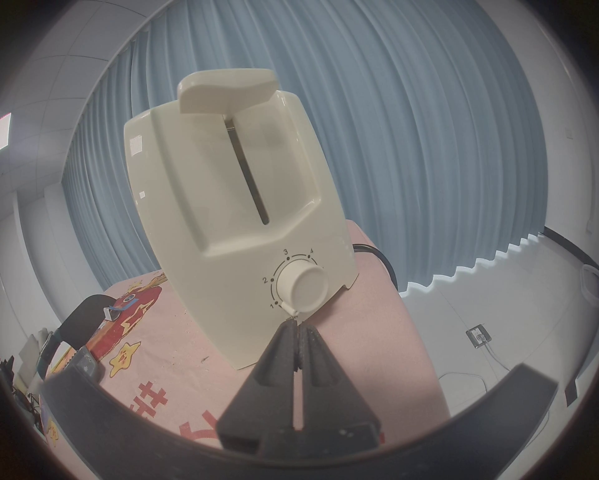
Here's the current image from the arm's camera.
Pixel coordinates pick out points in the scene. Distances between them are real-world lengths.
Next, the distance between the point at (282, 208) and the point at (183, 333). Approx. 16.8 centimetres
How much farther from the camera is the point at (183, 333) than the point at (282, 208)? Approx. 4.1 centimetres
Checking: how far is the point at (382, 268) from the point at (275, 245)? Approx. 11.4 centimetres
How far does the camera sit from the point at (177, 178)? Approx. 6.0 centimetres
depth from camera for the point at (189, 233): Approx. 6.4 centimetres
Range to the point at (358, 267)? Approx. 15.5 centimetres
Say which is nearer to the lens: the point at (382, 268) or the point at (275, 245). The point at (275, 245)
